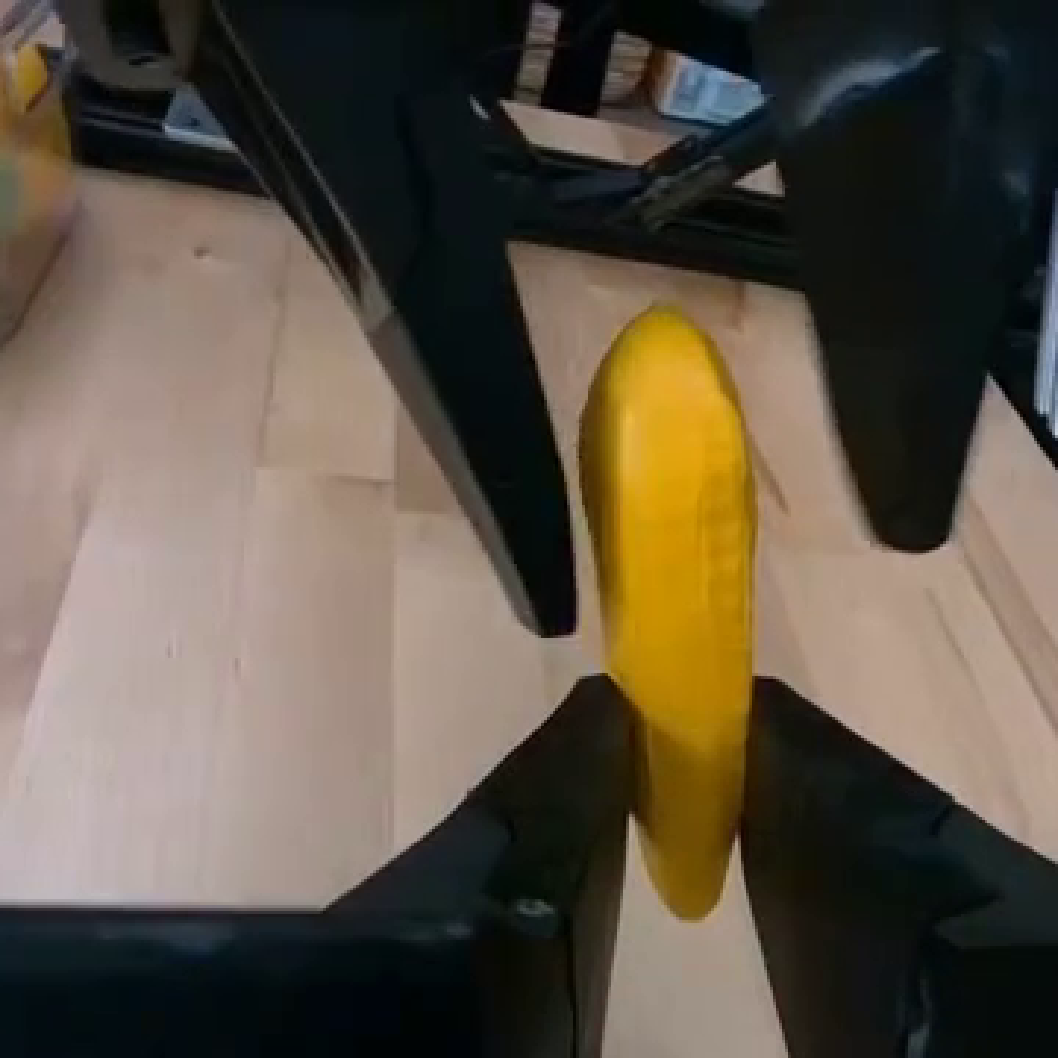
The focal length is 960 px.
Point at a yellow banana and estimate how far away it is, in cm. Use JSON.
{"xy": [671, 589], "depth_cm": 9.6}
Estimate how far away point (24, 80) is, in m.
0.339
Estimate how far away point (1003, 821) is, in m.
0.305
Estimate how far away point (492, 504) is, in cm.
10.1
